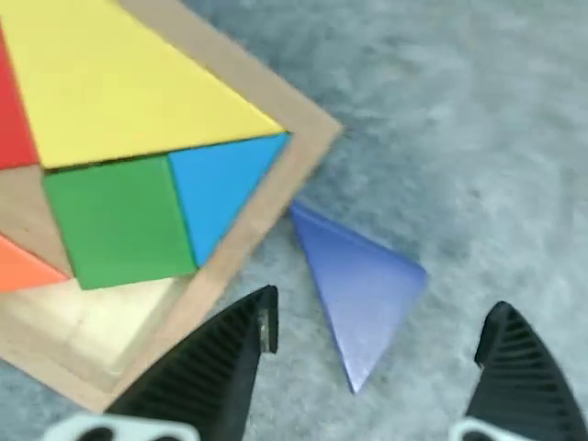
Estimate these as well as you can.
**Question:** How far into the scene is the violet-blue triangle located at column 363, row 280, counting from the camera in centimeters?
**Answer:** 12.7

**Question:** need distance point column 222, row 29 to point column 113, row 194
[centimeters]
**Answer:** 5.6

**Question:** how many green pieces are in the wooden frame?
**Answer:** just one

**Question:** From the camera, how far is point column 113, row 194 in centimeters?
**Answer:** 11.7

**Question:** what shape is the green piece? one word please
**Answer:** square

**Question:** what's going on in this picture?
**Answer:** a gripper is open around a loose purple-blue piece on a mottled grey surface, next to a wooden tray partly filled with colorful puzzle pieces.

